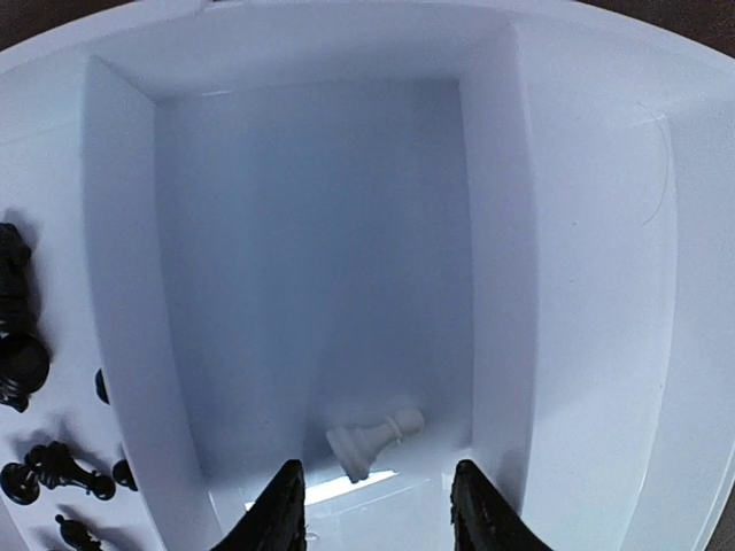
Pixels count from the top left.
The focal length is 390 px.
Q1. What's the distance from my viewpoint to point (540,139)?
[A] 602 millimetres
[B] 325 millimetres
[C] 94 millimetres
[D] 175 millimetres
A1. [C]

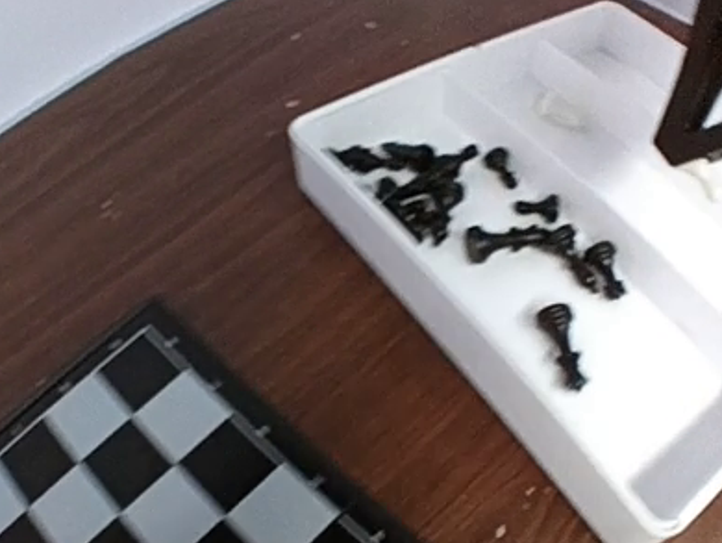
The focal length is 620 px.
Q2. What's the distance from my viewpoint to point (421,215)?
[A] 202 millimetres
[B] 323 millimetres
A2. [B]

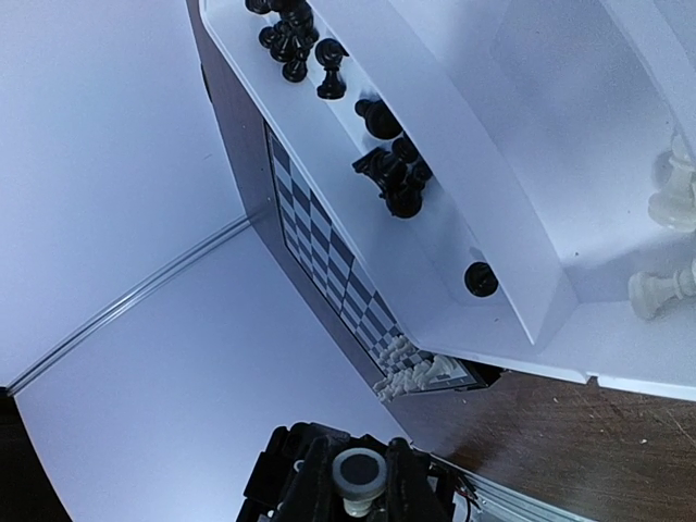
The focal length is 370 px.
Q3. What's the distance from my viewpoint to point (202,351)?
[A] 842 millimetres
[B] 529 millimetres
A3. [A]

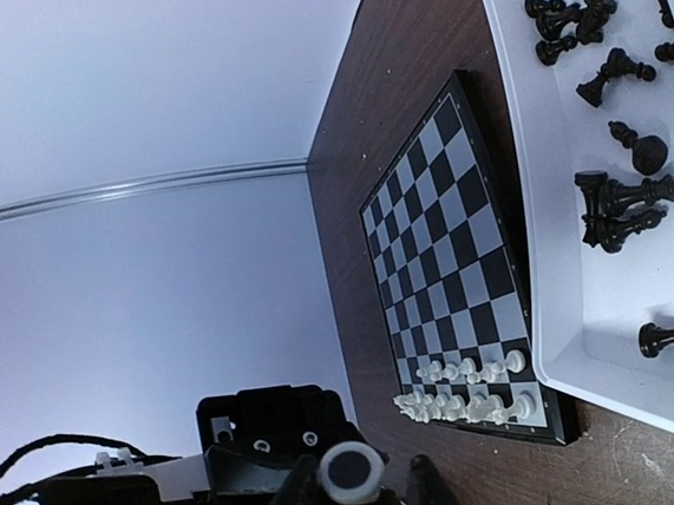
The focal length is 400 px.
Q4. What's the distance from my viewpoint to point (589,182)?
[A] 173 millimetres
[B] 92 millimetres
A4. [A]

